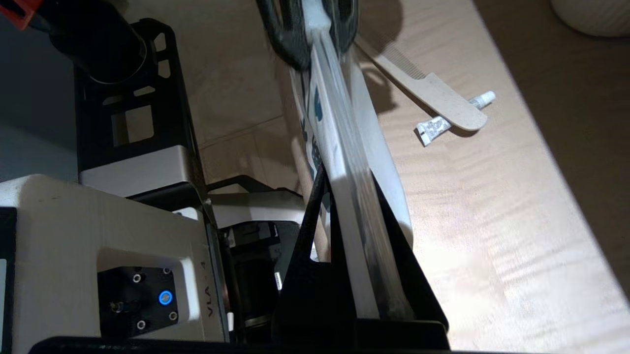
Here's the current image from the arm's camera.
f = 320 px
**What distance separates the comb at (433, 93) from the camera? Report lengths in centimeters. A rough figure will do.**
28

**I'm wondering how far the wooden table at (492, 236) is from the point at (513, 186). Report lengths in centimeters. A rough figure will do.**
5

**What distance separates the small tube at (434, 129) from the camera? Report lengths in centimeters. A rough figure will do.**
27

